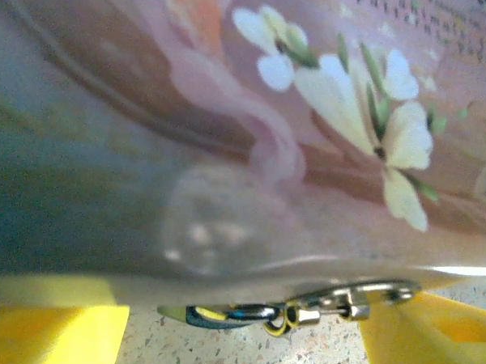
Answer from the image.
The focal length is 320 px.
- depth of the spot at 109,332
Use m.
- Around 0.082 meters
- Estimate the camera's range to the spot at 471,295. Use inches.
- Around 7.4 inches
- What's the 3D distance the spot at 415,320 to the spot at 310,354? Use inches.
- Around 2.8 inches
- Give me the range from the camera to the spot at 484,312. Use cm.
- Around 7.1 centimeters
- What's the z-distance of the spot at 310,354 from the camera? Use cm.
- Around 12.5 centimeters
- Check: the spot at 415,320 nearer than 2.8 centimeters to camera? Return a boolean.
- False
